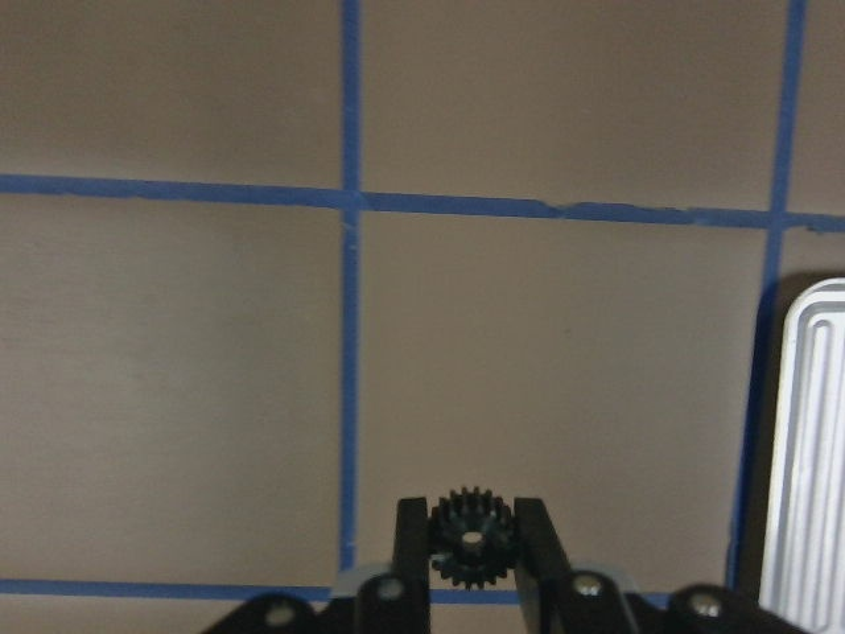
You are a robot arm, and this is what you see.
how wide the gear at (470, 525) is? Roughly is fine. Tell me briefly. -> The gear at (470, 525): about 2 cm.
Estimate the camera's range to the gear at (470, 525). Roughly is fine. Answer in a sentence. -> The camera is 14 cm from the gear at (470, 525).
